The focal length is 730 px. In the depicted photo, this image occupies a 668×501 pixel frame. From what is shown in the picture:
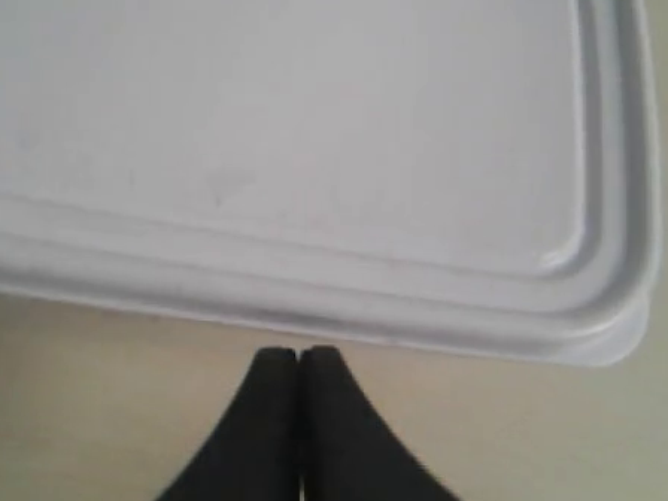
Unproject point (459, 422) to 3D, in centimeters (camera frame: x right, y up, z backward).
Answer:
(3.1, -4.3, -19.1)

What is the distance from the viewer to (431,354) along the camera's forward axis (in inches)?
7.73

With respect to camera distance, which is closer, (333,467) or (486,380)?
(333,467)

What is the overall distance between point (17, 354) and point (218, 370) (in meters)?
0.047

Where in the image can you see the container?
[234,63]

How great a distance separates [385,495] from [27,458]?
11.3 centimetres

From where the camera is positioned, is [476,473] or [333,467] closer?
[333,467]

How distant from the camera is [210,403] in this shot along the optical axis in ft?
0.579

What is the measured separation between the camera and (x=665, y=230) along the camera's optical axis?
0.231 meters

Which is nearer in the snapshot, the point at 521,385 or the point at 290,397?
the point at 290,397

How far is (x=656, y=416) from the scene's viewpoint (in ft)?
0.680

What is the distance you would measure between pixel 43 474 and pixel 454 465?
9.6 centimetres

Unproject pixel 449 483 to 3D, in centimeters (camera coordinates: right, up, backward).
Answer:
(2.8, -5.6, -18.6)

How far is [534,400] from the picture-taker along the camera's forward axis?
19.9cm

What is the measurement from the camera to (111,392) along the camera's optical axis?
17.1cm

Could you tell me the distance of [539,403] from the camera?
0.199 meters

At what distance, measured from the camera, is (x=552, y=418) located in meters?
0.199
